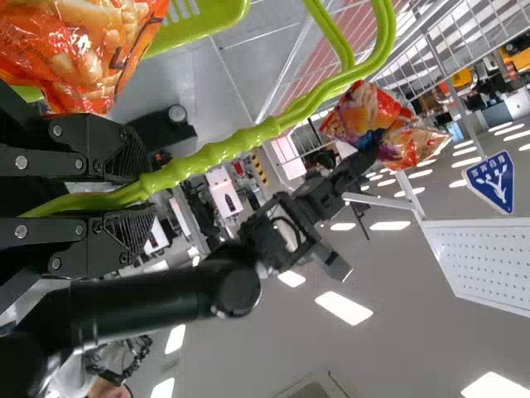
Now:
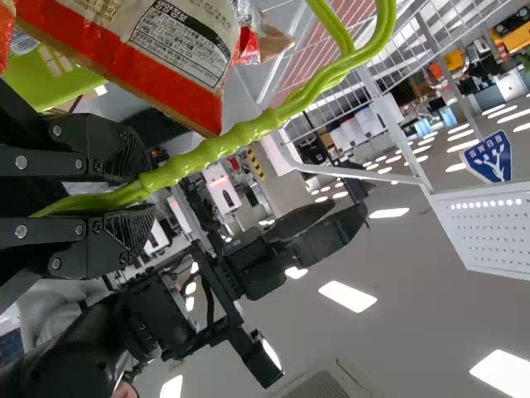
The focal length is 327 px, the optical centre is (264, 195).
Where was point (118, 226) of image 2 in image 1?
on the gripper
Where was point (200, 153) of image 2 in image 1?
moved
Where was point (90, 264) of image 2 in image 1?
on the gripper
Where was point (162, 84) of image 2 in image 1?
moved
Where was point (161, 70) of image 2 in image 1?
moved
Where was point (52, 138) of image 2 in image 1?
on the gripper
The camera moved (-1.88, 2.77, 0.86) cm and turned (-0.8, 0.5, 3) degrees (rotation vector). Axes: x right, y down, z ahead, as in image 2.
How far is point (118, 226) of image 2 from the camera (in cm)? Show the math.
Match in image 1: it moves with the camera, so can't triangulate
Estimated depth: about 15.4 cm
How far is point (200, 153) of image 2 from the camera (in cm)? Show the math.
Match in image 1: it moved, so can't triangulate
Estimated depth: about 16.0 cm
